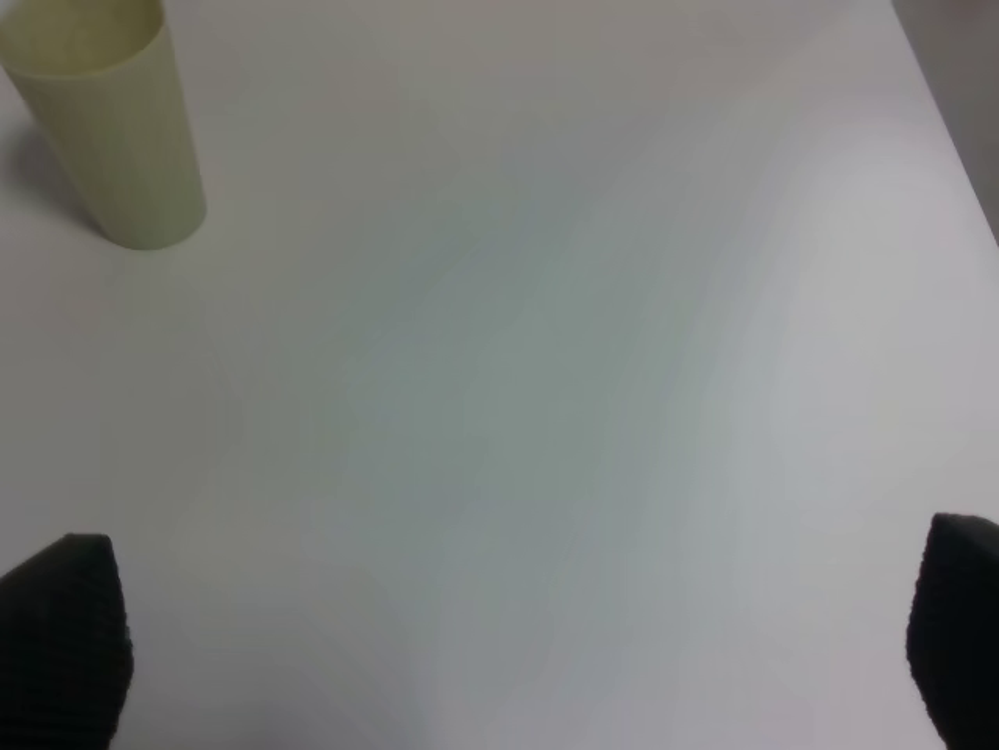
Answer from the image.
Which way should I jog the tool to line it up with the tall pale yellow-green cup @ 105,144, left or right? Left for the tall pale yellow-green cup @ 105,144.
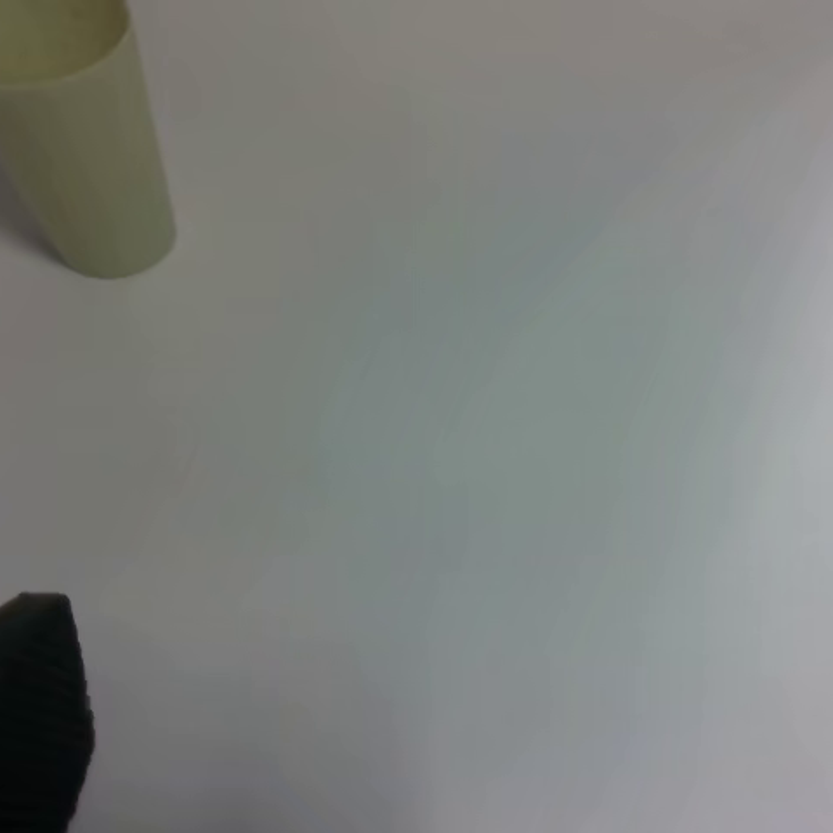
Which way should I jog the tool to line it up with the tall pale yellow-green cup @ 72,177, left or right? Left for the tall pale yellow-green cup @ 72,177.
